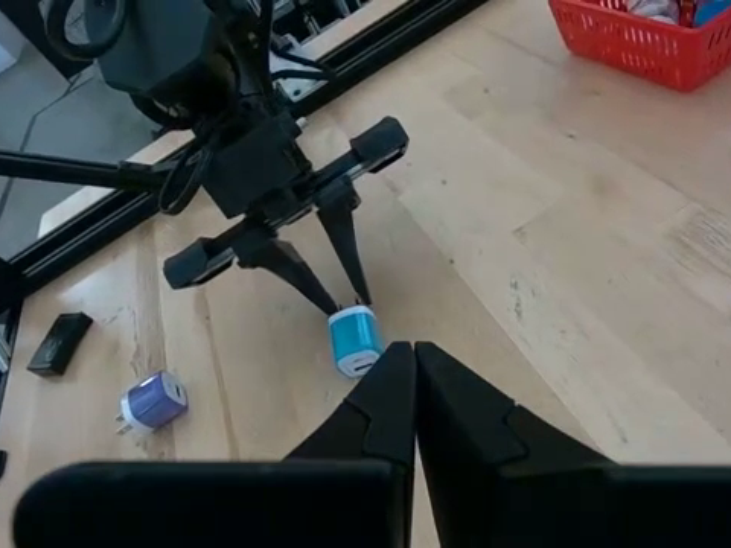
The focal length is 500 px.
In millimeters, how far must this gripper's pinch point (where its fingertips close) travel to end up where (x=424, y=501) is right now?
180

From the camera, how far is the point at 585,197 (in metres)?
0.337

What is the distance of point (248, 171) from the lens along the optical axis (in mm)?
278

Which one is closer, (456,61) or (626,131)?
(626,131)

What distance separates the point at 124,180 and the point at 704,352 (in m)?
0.542

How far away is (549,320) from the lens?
29.2cm

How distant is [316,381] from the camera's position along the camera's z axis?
13.16 inches

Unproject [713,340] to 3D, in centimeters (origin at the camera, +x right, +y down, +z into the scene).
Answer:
(17.6, 3.4, 24.9)

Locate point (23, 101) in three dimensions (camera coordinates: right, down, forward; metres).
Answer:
(-3.040, -1.536, 4.353)

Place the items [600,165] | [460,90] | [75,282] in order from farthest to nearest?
[75,282], [460,90], [600,165]

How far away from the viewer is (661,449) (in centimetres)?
22.9

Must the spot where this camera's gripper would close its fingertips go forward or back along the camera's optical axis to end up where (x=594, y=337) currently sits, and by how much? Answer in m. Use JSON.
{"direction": "forward", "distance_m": 0.165}

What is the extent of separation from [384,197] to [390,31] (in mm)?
281

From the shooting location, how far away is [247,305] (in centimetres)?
41.0

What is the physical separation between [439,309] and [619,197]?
0.457 ft

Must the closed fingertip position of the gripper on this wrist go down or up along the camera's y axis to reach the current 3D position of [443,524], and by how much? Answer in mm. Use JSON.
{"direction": "down", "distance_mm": 21}

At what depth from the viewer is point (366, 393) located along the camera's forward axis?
7.8 centimetres

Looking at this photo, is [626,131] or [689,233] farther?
[626,131]

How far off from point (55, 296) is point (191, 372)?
0.273 m

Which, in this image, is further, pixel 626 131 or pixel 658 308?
pixel 626 131

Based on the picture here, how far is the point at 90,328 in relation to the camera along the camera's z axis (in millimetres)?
485

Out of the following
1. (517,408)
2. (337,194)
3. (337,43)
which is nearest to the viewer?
(517,408)

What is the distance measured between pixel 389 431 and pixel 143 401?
1.083ft

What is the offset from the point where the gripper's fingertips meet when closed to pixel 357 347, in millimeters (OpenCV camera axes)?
(-15, 25, 193)

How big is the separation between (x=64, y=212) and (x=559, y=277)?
2.112 feet

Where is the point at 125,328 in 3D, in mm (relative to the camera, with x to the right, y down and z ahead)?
(-225, 51, 461)

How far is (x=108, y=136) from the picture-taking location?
302.9 centimetres
